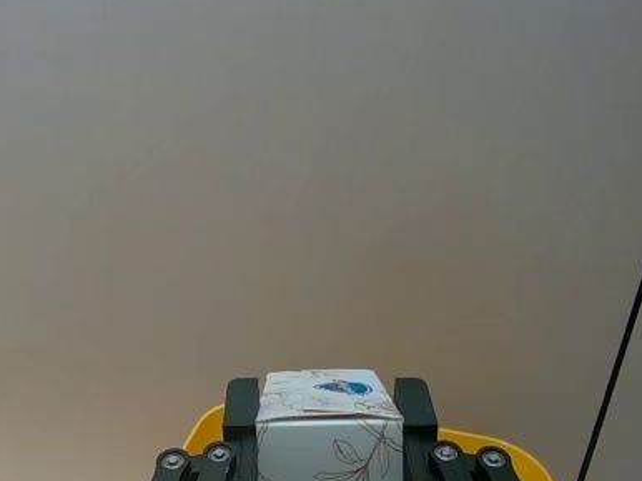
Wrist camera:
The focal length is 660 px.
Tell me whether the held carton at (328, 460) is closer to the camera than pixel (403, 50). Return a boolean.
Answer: True
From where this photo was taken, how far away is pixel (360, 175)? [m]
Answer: 0.358 meters.
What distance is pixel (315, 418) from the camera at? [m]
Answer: 0.154 meters.
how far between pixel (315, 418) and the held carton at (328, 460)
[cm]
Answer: 1.1 centimeters.
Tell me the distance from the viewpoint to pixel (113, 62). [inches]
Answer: 13.7 inches.
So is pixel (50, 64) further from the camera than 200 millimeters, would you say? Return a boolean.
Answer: True
